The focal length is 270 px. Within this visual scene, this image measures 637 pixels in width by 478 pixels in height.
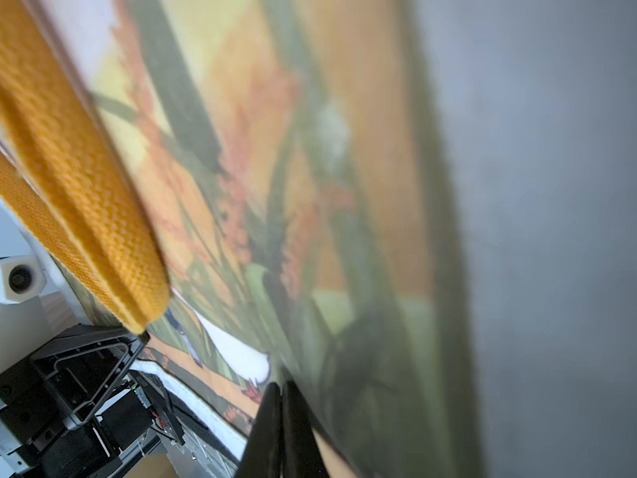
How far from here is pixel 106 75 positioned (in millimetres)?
59

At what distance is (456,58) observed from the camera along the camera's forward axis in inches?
1.42

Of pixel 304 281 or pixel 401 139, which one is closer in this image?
pixel 401 139

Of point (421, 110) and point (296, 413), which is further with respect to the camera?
point (296, 413)

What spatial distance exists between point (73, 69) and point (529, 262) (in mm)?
109

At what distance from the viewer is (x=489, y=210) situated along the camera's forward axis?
4.1 cm

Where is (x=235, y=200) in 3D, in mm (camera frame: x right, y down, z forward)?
(-20, -8, 61)

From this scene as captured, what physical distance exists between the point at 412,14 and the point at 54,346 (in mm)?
275

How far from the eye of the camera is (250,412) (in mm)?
130

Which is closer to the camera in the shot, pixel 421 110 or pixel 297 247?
pixel 421 110

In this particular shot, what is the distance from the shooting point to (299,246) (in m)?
0.06

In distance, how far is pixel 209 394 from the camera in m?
0.17

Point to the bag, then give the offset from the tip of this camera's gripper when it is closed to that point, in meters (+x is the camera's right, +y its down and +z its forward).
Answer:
(286, 165), offset (0.006, -0.065, -0.044)

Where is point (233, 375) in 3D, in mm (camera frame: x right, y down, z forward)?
(-41, 61, 123)

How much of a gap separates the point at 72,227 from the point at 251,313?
0.199 feet

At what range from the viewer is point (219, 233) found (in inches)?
2.89

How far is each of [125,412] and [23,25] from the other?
466 mm

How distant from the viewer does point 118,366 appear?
0.20 m
